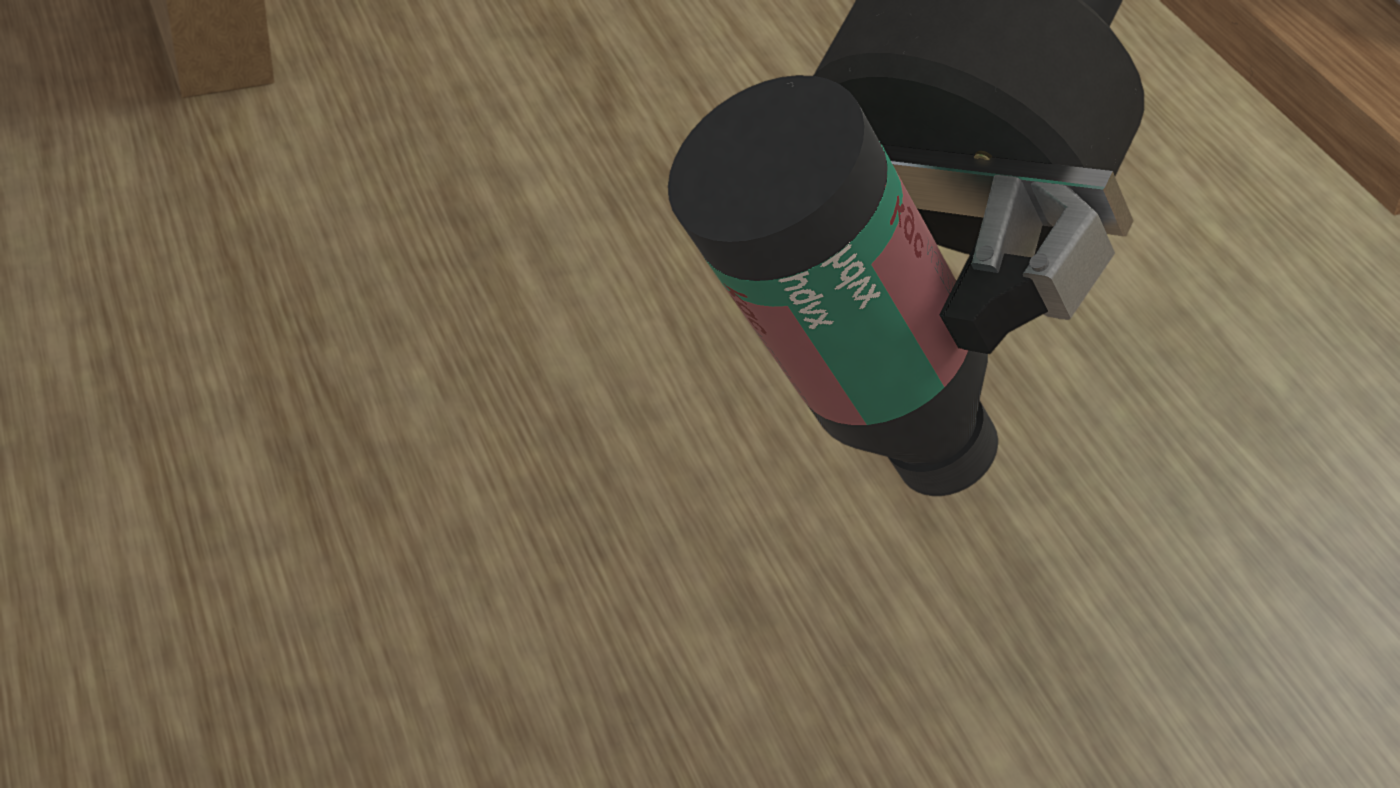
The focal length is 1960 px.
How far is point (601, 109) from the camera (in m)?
2.44
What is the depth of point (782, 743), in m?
1.68
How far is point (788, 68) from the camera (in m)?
2.53
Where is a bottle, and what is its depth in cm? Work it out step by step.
Location: (836, 275)
Edges: (766, 347), (931, 237)
Apparent size = sqrt((931 - 766)**2 + (347 - 237)**2) = 198 px
Physical size ~ 4.8 cm
Depth = focal length * physical size / apparent size = 1960 * 4.8 / 198 = 47.5 cm
